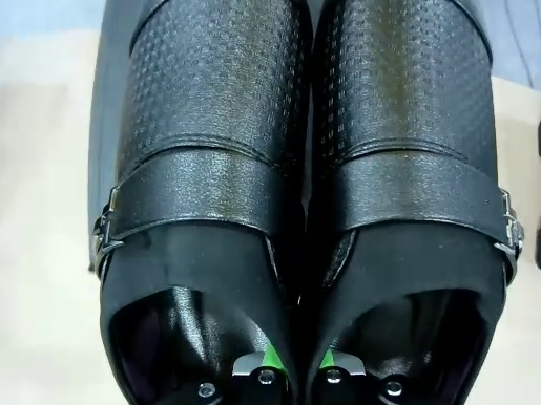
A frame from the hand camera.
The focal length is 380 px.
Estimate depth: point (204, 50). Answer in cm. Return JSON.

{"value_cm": 11.1}

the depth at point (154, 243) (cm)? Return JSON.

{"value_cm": 9.9}

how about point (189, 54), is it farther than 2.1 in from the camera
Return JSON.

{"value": true}

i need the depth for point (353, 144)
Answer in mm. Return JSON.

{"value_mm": 109}

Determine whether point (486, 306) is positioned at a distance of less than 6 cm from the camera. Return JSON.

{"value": false}

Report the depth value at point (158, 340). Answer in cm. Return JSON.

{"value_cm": 12.3}

